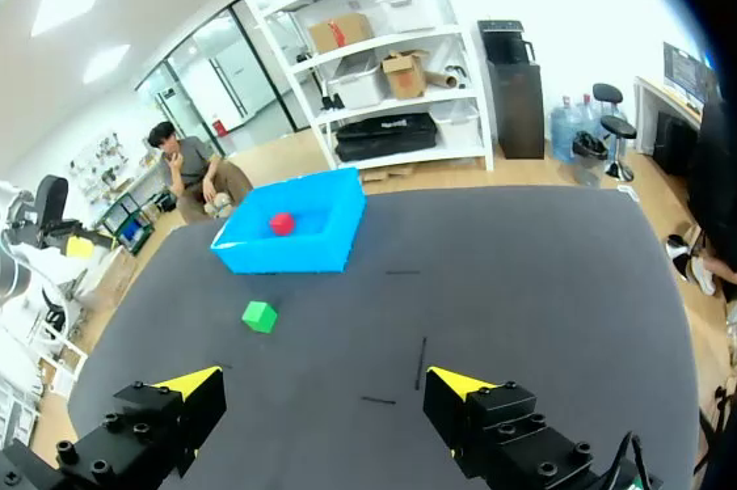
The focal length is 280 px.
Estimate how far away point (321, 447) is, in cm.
23.8
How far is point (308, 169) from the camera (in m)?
2.40
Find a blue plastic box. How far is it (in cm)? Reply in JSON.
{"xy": [318, 197], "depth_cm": 48.6}
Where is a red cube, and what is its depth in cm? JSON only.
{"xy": [283, 223], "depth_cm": 47.4}
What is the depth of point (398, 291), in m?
0.33
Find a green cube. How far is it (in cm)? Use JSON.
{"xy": [260, 315], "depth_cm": 35.1}
